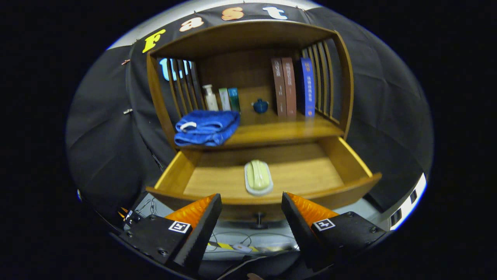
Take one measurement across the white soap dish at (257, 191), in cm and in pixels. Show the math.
Physical span ≈ 7.7 cm
Opposite edges: (244, 181), (270, 174)
Apparent span = √((270 − 244)² + (181 − 174)²) = 27 px
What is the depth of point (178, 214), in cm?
8.2
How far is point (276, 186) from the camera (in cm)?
33.0
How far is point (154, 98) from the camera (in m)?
0.27
